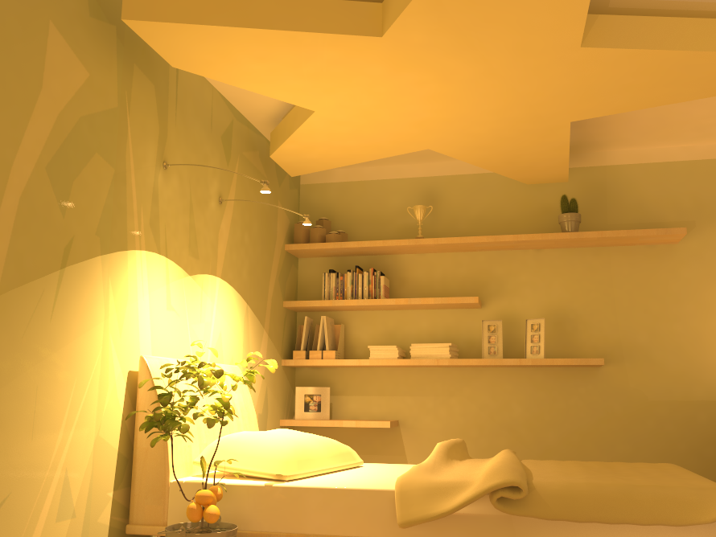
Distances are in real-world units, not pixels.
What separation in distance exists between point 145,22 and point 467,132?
181 cm

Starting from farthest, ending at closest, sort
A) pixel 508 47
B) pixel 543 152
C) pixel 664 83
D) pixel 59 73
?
pixel 543 152
pixel 664 83
pixel 508 47
pixel 59 73

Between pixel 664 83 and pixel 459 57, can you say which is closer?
pixel 459 57

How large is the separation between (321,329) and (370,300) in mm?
399

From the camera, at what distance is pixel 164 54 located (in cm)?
305

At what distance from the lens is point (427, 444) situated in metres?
4.81

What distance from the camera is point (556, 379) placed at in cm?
468

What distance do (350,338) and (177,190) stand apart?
1.98 meters

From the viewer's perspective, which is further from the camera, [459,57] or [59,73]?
[459,57]

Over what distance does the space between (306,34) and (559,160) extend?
2.06m

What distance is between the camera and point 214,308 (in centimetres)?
384

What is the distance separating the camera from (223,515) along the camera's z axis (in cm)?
280

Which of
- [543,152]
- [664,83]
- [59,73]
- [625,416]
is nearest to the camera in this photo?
[59,73]

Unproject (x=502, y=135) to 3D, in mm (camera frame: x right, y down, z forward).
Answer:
(795, -732, 3924)

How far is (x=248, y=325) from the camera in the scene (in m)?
4.29

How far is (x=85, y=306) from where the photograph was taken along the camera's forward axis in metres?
2.73

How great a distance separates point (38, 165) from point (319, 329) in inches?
103

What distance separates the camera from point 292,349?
16.6ft

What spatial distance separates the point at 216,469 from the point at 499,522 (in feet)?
3.88

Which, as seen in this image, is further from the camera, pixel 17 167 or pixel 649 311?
pixel 649 311

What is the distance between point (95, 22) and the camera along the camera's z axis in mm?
2863

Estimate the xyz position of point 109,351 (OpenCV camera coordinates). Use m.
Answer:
(-1.00, 0.33, 2.87)

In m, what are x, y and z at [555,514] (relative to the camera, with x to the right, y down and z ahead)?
(0.68, 0.85, 2.46)
